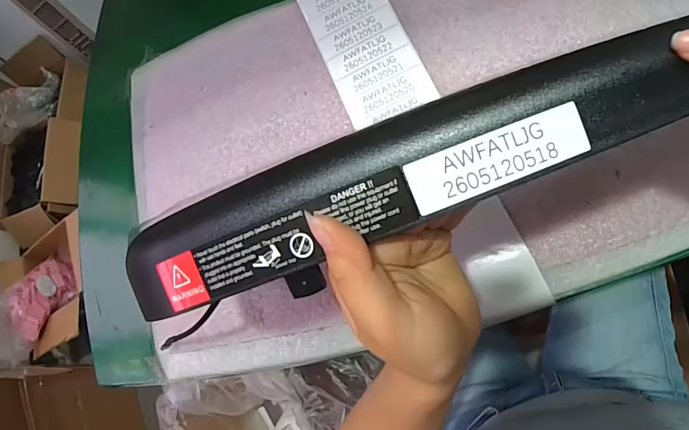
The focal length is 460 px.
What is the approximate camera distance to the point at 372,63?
376 millimetres

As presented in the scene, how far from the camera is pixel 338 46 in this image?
38.6 cm

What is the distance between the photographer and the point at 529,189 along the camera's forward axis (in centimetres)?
30.7

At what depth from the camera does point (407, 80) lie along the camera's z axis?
0.366 metres

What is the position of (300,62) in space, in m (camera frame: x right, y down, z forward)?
(-0.045, -0.136, 0.400)

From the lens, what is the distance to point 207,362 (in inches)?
15.50

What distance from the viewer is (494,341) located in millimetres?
539

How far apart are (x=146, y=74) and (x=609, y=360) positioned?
0.651 m

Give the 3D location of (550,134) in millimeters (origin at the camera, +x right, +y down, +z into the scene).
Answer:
(76, -30, 155)

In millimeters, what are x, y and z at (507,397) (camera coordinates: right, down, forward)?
(172, 213, 464)

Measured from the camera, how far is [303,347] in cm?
36.2

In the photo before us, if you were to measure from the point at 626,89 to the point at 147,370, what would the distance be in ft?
1.547

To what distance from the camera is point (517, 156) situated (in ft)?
0.521

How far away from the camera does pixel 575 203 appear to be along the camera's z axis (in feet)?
0.989
